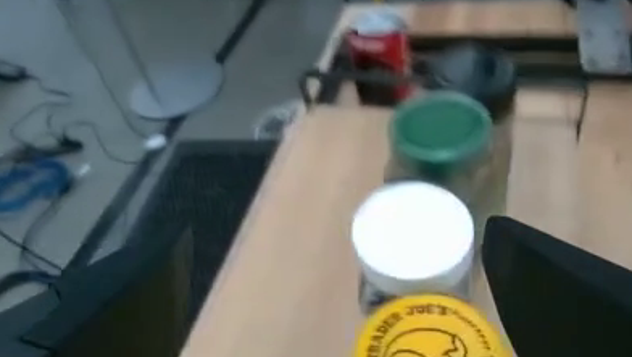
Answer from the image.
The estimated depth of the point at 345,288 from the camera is thirty-one centimetres.
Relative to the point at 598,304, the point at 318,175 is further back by thirty centimetres.
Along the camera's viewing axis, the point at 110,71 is two hundred thirty-three centimetres out.
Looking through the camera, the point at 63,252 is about one hundred sixty-two centimetres away.
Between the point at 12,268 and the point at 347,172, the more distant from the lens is the point at 12,268.
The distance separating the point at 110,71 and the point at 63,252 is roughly one hundred two centimetres.
